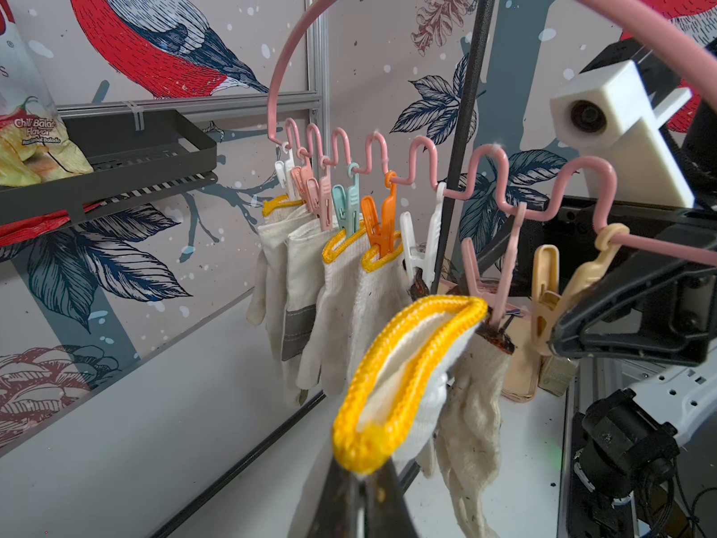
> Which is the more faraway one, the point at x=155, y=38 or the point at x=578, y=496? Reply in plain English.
That's the point at x=155, y=38.
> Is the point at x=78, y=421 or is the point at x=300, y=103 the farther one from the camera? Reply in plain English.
The point at x=300, y=103 is deeper.
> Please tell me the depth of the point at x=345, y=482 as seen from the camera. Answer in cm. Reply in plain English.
The camera is 7.1 cm from the point at x=345, y=482.
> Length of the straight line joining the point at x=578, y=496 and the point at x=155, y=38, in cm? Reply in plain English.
93.3 cm
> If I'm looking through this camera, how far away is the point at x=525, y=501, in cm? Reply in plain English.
The depth is 43.4 cm.
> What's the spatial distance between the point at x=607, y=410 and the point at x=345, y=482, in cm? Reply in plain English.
Around 49.8 cm, point to point.
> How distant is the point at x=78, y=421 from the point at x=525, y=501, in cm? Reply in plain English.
Close to 70.2 cm.
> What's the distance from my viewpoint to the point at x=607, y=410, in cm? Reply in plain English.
Roughly 41.2 cm.
